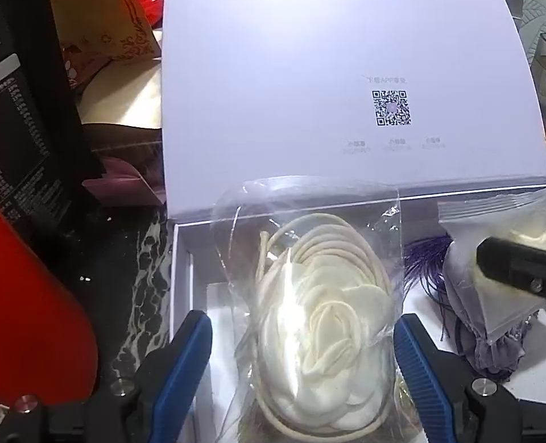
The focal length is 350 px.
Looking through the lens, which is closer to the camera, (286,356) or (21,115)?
(286,356)

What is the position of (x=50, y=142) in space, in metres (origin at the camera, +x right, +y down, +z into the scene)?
(-0.131, -0.046, 0.171)

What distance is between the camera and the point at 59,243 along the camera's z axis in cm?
20.4

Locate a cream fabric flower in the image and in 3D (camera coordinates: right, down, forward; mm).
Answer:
[329, 341], at (18, 40, 109)

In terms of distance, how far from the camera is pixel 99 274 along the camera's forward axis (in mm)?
207

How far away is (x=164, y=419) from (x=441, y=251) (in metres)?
0.175

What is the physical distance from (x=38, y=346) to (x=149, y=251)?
10.8cm

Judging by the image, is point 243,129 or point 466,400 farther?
point 243,129

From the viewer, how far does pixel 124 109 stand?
197 mm

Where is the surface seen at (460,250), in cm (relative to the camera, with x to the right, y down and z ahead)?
(8.5, 1.3, 14.2)

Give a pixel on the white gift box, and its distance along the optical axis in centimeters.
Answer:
(187,296), 15.3 centimeters

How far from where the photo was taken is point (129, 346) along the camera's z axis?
0.581 feet

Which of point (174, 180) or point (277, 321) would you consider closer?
point (277, 321)

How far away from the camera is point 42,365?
115 millimetres

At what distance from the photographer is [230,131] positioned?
0.156 m

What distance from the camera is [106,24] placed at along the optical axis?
17.5cm

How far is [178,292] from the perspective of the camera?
0.463 ft

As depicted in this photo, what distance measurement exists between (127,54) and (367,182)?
0.180 m

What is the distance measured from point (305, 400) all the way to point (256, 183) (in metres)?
0.093
